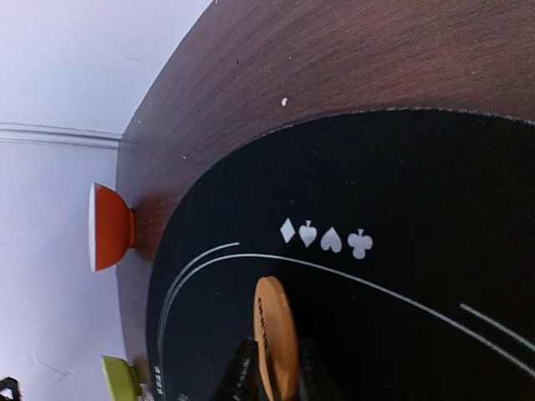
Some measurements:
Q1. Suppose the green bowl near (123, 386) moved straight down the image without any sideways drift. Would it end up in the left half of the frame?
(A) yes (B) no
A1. (A)

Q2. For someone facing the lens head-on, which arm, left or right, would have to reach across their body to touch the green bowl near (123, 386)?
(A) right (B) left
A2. (B)

